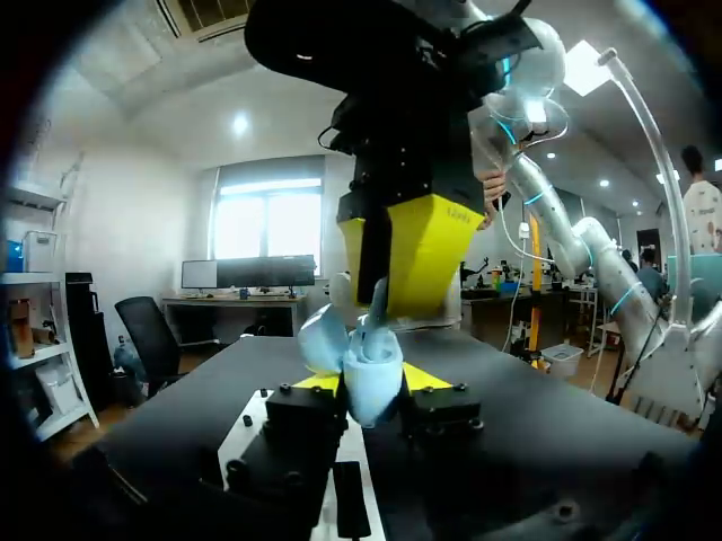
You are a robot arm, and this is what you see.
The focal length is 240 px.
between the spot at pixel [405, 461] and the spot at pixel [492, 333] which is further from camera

the spot at pixel [492, 333]

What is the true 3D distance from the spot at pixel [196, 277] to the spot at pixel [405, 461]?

2.83 m

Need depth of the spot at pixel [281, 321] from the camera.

2.06 m

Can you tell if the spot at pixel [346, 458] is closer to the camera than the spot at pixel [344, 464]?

nope

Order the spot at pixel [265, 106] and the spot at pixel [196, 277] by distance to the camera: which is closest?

the spot at pixel [265, 106]

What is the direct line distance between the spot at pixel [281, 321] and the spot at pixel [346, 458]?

2.06 m

